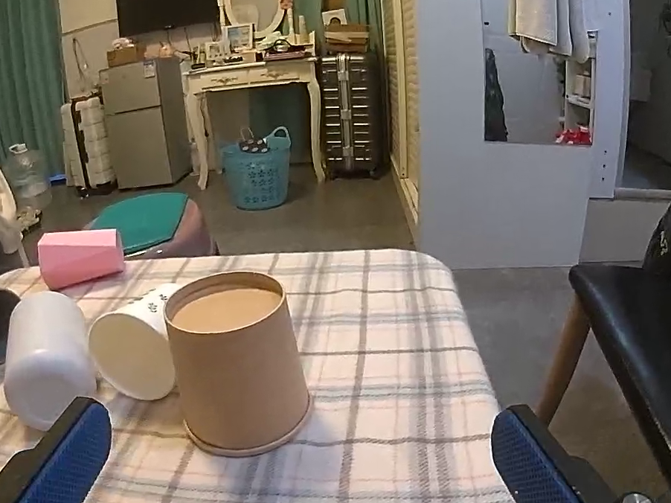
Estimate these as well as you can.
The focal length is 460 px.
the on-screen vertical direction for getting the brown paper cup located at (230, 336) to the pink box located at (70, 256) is up
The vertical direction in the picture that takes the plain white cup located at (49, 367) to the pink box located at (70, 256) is up.
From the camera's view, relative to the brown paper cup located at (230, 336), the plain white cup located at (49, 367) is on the left.
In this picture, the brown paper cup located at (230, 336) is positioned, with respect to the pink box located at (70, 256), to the right.
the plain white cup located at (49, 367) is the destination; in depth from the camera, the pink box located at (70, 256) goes closer
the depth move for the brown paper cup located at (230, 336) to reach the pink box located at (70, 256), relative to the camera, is farther
